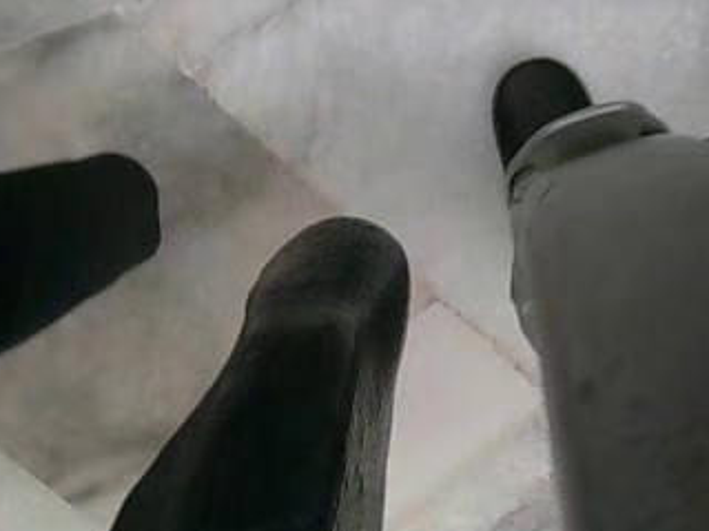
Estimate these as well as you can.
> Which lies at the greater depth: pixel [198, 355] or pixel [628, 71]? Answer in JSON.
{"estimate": "pixel [198, 355]"}
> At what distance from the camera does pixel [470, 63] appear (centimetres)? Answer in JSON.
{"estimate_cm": 56.3}
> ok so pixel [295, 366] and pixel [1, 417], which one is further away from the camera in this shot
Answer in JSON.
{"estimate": "pixel [1, 417]"}
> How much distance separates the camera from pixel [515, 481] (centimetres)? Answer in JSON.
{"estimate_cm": 62.3}
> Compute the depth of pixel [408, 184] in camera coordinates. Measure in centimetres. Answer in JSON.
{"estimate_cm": 58.7}
